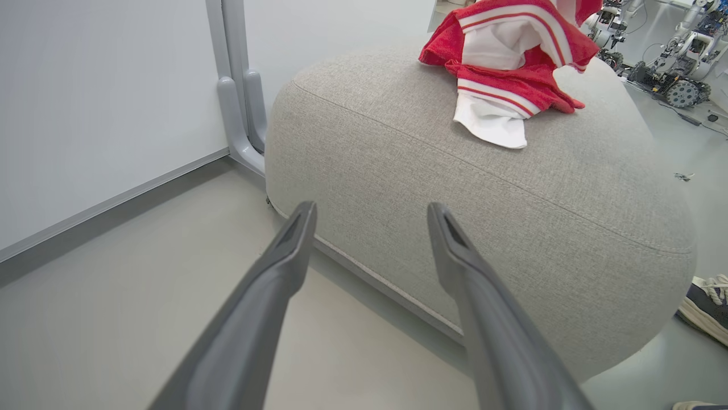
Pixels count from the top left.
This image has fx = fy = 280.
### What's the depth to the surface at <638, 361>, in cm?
49.6 centimetres

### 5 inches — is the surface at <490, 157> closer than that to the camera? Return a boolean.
False

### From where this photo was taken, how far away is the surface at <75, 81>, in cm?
36.6 centimetres

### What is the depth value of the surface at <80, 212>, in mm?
446 millimetres

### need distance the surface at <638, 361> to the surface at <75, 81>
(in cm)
104.7 centimetres

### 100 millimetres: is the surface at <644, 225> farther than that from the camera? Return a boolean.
True

